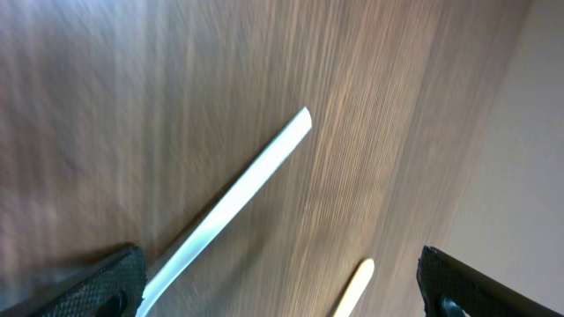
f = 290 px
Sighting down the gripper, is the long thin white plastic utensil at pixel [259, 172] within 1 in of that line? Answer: Yes
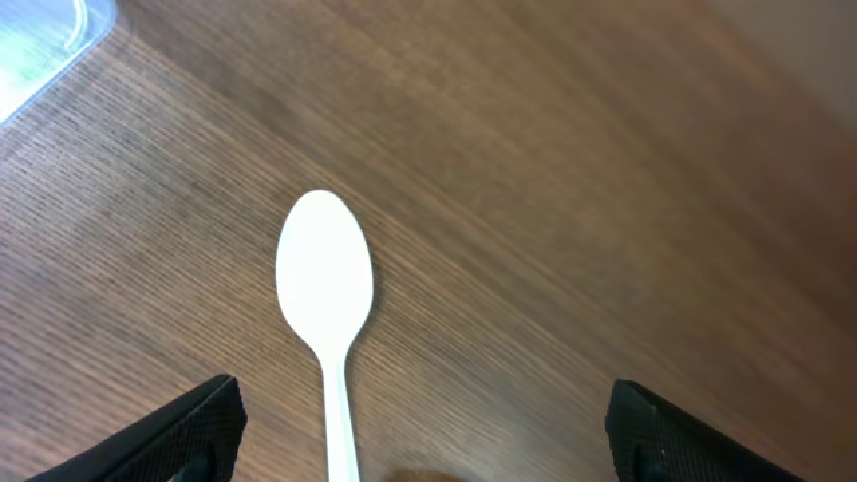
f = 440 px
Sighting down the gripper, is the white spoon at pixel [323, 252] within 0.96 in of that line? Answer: No
